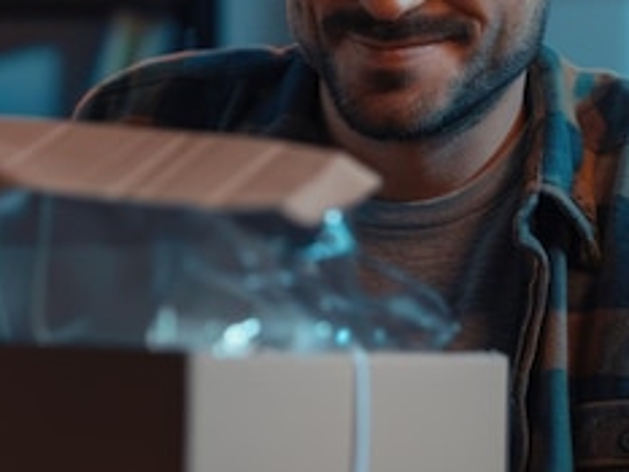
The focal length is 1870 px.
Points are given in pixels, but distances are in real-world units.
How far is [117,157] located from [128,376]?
0.10 meters

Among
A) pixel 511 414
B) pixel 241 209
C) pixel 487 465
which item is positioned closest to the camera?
pixel 241 209

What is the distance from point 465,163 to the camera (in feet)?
4.35

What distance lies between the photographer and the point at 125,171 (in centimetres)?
69

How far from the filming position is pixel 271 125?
1.39 meters

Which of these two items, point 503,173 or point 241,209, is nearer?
point 241,209

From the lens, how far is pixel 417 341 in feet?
2.60

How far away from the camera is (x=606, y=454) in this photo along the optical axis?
1.20 m

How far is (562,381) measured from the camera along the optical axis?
1204 millimetres

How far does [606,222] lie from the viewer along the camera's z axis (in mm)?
1262

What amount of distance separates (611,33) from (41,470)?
3.12 m

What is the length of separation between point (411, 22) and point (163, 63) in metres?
0.36

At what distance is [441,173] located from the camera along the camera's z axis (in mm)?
1319

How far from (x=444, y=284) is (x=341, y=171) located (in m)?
0.62

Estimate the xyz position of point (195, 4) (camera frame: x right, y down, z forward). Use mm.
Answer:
(-182, -355, 2837)

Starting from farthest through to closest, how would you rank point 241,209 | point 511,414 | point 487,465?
point 511,414 → point 487,465 → point 241,209

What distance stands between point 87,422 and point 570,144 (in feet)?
2.25

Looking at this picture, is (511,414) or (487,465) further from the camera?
(511,414)

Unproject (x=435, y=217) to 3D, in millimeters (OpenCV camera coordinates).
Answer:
(85, -13, 1316)

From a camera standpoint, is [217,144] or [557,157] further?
[557,157]

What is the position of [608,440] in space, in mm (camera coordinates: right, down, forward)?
(187, 130, 1200)

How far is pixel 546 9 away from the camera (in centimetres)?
129

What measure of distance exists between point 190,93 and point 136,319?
75 centimetres
